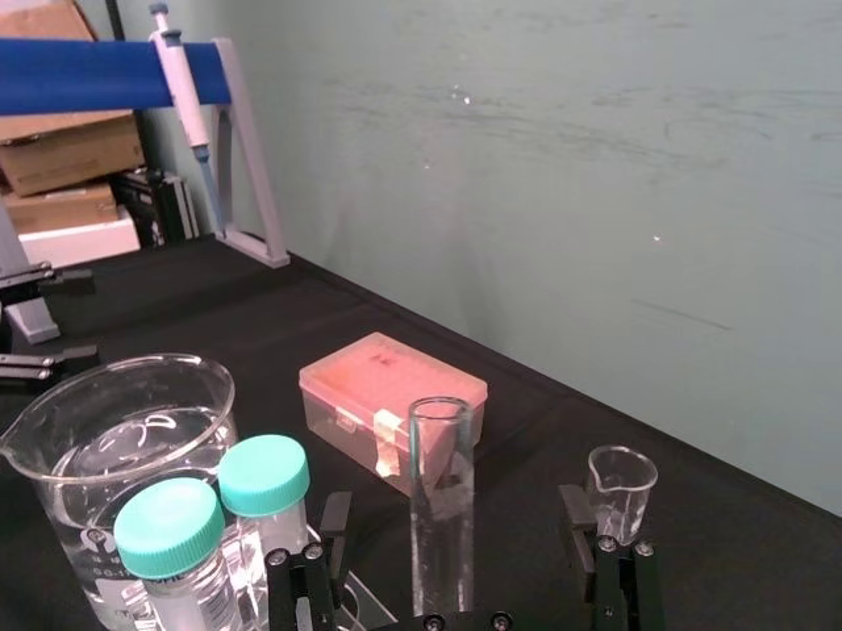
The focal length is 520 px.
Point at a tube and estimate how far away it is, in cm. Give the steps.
Pixel: (441, 500)
Edge pixels: (409, 507), (472, 507)
Apparent span = 472 - 409 = 63 px
True span ~ 1.8 cm
Depth = focal length * true span / apparent span = 520 * 1.8 / 63 = 14.9 cm
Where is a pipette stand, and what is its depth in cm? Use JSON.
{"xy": [198, 79], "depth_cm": 60.5}
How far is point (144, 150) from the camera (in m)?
1.072
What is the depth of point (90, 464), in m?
0.242
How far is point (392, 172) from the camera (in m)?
0.950
